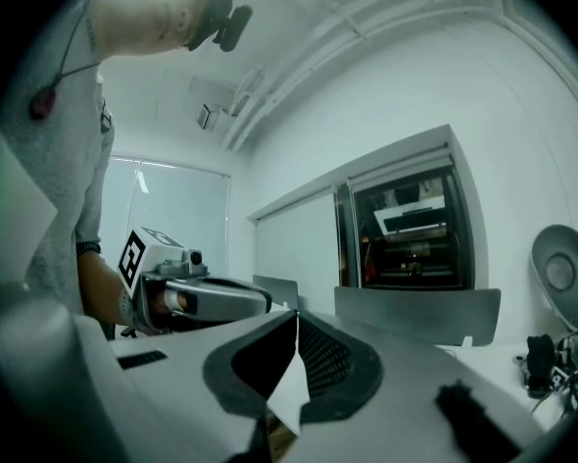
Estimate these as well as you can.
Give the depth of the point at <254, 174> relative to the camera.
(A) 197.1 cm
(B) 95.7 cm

(A) 197.1 cm

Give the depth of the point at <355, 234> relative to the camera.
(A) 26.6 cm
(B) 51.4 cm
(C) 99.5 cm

(C) 99.5 cm

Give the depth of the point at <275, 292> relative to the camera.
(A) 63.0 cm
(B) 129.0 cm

(B) 129.0 cm

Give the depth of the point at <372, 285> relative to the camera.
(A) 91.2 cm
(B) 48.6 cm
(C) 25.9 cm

(A) 91.2 cm

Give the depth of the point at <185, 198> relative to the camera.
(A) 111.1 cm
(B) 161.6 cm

(B) 161.6 cm

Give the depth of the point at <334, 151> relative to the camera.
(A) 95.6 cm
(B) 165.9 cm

(A) 95.6 cm

